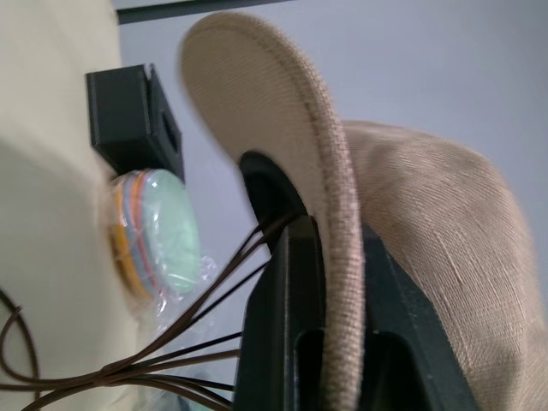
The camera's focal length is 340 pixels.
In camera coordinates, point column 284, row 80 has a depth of 3.1 inches.
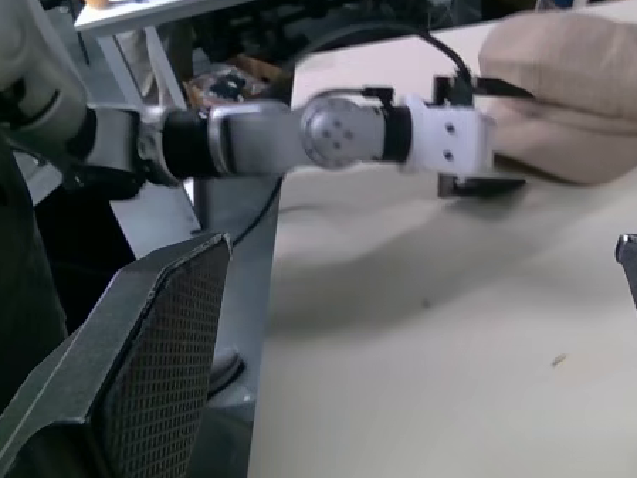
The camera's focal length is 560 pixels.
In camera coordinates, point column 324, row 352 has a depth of 15.6 inches.
